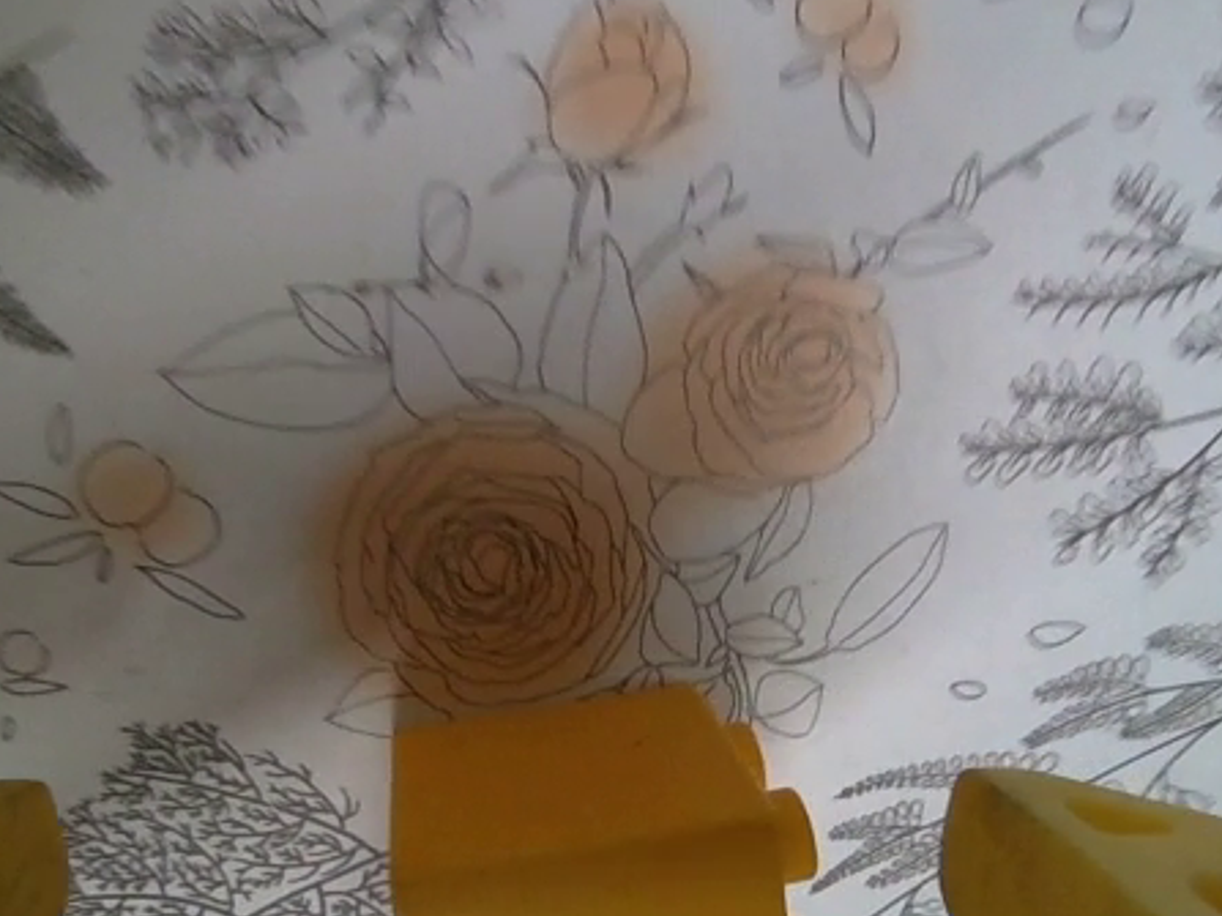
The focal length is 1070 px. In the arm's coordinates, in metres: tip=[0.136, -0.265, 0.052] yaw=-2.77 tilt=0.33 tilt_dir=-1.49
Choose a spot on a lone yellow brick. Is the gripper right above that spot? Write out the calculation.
Lone yellow brick: at (583, 870)
Where the gripper would land: (469, 671)
Gap right in the image ~ 0.008 m
Gap up in the image ~ -0.008 m
Image right, in the arm's axes = (cos(yaw), sin(yaw)) = (cos(-2.77), sin(-2.77)) = (-0.932, -0.363)
Image up, in the arm's axes = (-sin(yaw), cos(yaw)) = (0.363, -0.932)
Move = gap right * image right + gap up * image up = 0.008 * (-0.932, -0.363) + (-0.008) * (0.363, -0.932) = (-0.010, 0.005) m
Goal = tip + move = (0.136, -0.265) + (-0.010, 0.005) = (0.126, -0.260) m
Distance to move = sqrt((-0.010)**2 + 0.005**2) = 0.011 m
Lined up (within 0.02 m)? 0.011 < 0.02, so yes
